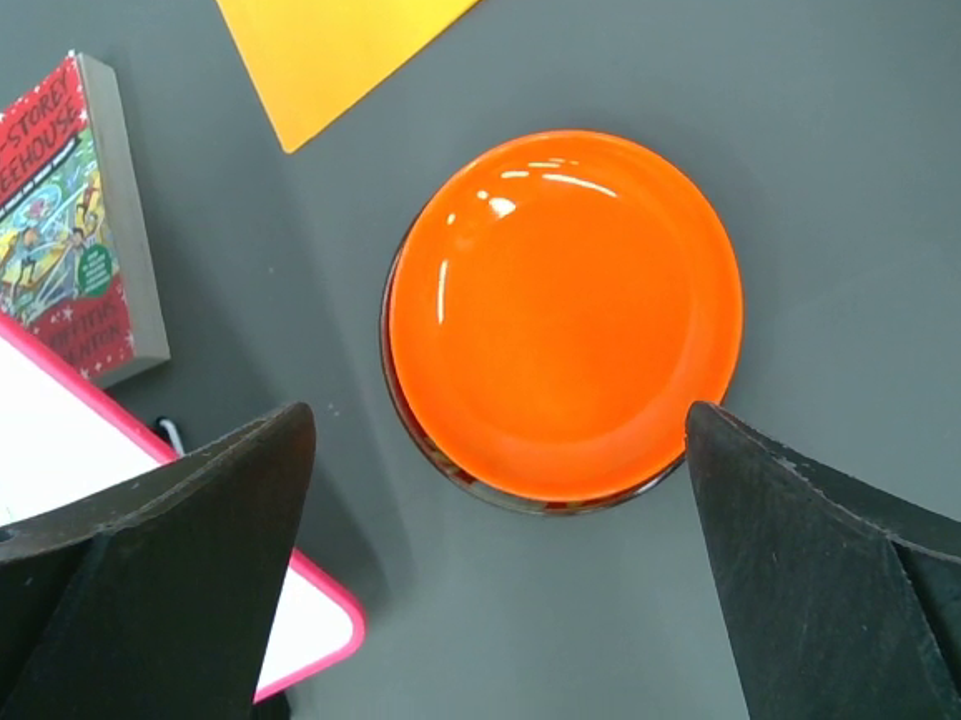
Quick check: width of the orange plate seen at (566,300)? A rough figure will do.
The orange plate seen at (566,300) measures 15cm across.
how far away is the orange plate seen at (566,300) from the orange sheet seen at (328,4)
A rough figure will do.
The orange plate seen at (566,300) lies at a distance from the orange sheet seen at (328,4) of about 22cm.
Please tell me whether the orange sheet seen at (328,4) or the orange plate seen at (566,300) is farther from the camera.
Between the orange sheet seen at (328,4) and the orange plate seen at (566,300), the more distant from the lens is the orange sheet.
